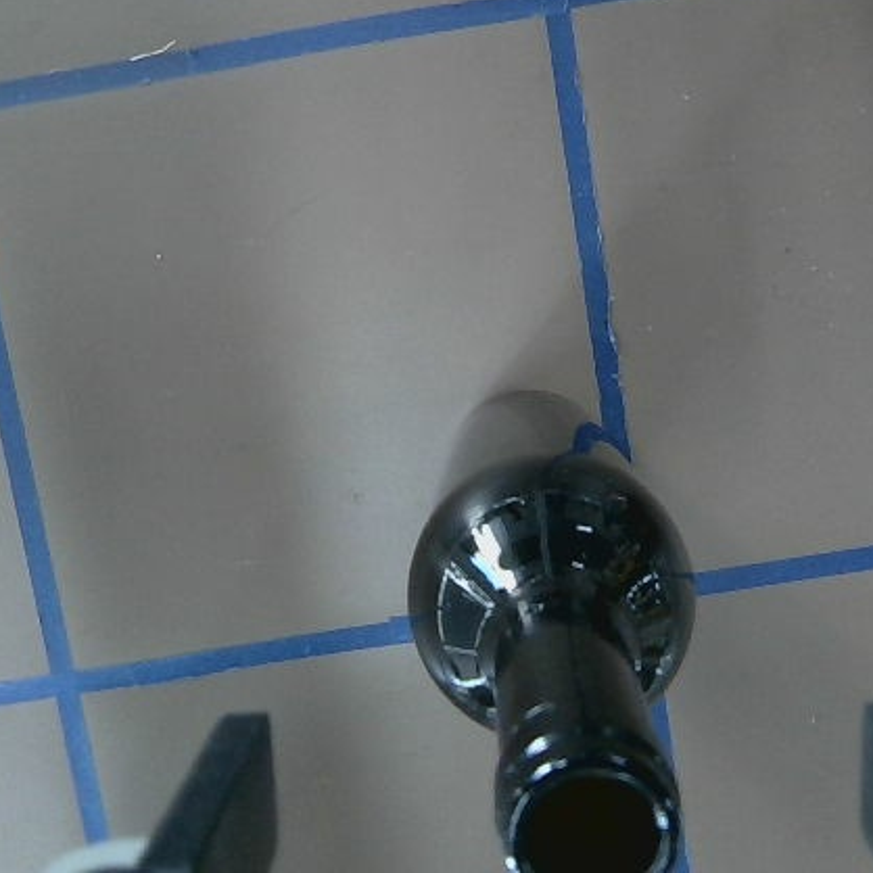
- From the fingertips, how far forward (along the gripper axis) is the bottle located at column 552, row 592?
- Approximately 2.1 inches.
